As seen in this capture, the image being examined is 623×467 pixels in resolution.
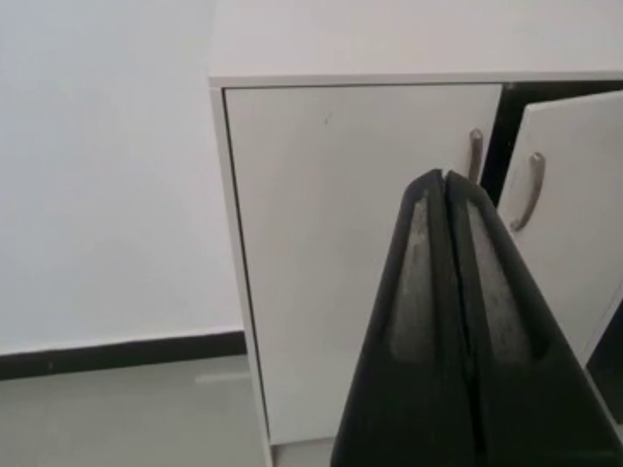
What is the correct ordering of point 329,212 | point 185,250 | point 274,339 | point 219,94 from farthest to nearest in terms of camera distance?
point 185,250 → point 274,339 → point 329,212 → point 219,94

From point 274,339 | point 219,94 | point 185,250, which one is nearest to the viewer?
point 219,94

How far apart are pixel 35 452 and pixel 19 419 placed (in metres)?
0.064

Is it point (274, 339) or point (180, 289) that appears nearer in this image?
point (274, 339)

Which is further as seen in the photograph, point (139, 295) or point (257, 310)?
point (139, 295)

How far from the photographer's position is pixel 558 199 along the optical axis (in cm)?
49.9

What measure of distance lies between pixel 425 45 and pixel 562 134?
0.139 meters

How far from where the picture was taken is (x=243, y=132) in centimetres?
41.0

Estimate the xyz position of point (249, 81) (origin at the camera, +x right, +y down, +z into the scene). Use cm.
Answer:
(-4.1, -10.3, 38.4)

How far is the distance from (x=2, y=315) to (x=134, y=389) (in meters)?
0.220

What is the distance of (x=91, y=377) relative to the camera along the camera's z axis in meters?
0.986

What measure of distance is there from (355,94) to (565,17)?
0.241 metres

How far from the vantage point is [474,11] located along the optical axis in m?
0.484

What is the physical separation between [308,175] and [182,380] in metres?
0.637

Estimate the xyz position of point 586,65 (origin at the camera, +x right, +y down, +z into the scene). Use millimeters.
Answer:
(216, -133, 412)

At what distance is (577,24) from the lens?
1.556ft

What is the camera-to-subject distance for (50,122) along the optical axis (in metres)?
0.686

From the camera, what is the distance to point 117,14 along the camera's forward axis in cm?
60.6

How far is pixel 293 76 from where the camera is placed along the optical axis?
385 mm

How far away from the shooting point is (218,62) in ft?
1.303

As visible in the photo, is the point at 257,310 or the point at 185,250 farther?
the point at 185,250

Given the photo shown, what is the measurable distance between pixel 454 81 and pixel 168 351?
0.732 m

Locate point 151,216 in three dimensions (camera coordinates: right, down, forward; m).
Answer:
(-0.208, -0.024, 0.787)
